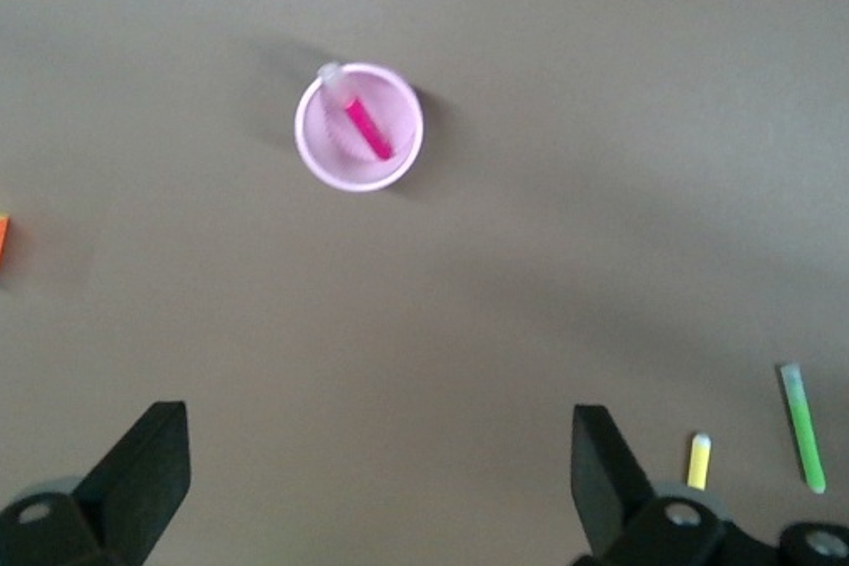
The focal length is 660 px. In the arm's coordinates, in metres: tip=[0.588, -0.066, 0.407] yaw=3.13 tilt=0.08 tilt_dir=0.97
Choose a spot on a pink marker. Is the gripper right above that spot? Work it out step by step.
Pink marker: at (336, 81)
Spot straight below the gripper: (429, 198)
Error right in the image ≈ -0.059 m
Error up in the image ≈ 0.098 m
Image right, in the arm's axes = (cos(yaw), sin(yaw)) = (cos(3.13), sin(3.13)) = (-1.000, 0.012)
Image up, in the arm's axes = (-sin(yaw), cos(yaw)) = (-0.012, -1.000)
Move = error right · image right + error up · image up = -0.059 · (-1.000, 0.012) + 0.098 · (-0.012, -1.000) = (0.058, -0.099) m
New position = tip + move = (0.588, -0.066) + (0.058, -0.099) = (0.646, -0.165) m
Distance to move = √(0.058² + (-0.099)²) = 0.115 m
Lined up (within 0.02 m)? 0.115 ≥ 0.02, so no
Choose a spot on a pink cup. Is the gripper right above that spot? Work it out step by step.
Pink cup: at (332, 147)
Spot straight below the gripper: (429, 198)
Error right in the image ≈ -0.077 m
Error up in the image ≈ 0.048 m
Image right, in the arm's axes = (cos(yaw), sin(yaw)) = (cos(3.13), sin(3.13)) = (-1.000, 0.012)
Image up, in the arm's axes = (-sin(yaw), cos(yaw)) = (-0.012, -1.000)
Move = error right · image right + error up · image up = -0.077 · (-1.000, 0.012) + 0.048 · (-0.012, -1.000) = (0.076, -0.049) m
New position = tip + move = (0.588, -0.066) + (0.076, -0.049) = (0.664, -0.115) m
Distance to move = √(0.076² + (-0.049)²) = 0.090 m
Lined up (within 0.02 m)? 0.090 ≥ 0.02, so no
